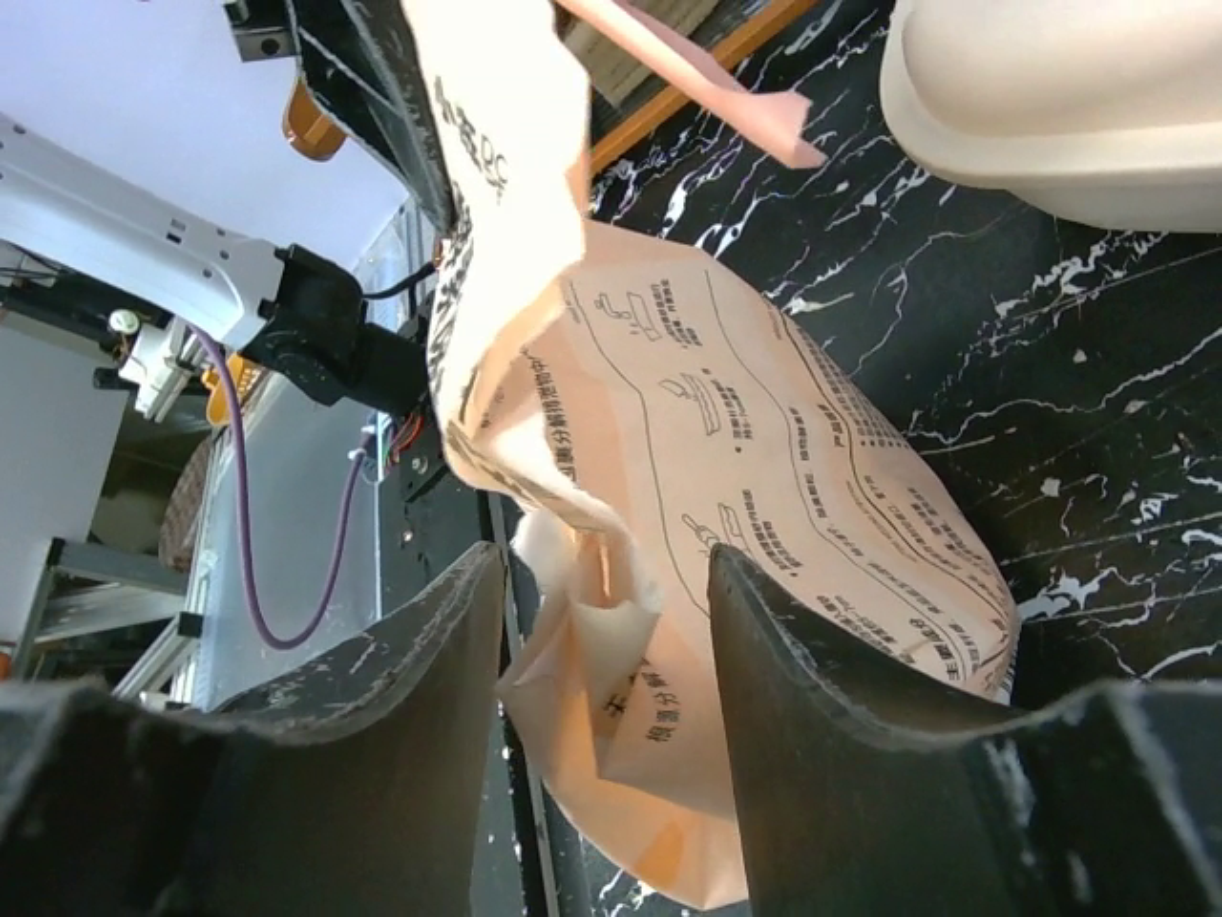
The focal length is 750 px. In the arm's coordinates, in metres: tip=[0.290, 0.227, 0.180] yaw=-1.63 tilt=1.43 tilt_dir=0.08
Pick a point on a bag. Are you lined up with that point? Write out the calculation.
Bag: at (701, 447)
Spot straight below the gripper: (609, 564)
Offset right in the image ≈ -0.009 m (measured parallel to the ground, though from here the point appears right of the landing spot)
Offset up in the image ≈ 0.051 m
Image right, in the arm's axes = (cos(yaw), sin(yaw)) = (cos(-1.63), sin(-1.63)) = (-0.059, -0.998)
Image up, in the arm's axes = (-sin(yaw), cos(yaw)) = (0.998, -0.059)
Move = offset right * image right + offset up * image up = -0.009 * (-0.059, -0.998) + 0.051 * (0.998, -0.059) = (0.051, 0.006) m
Goal = tip + move = (0.290, 0.227) + (0.051, 0.006) = (0.341, 0.233) m
Length of the move = sqrt(0.051^2 + 0.006^2) = 0.051 m
Lined up (within 0.02 m)? 0.051 >= 0.02, so no
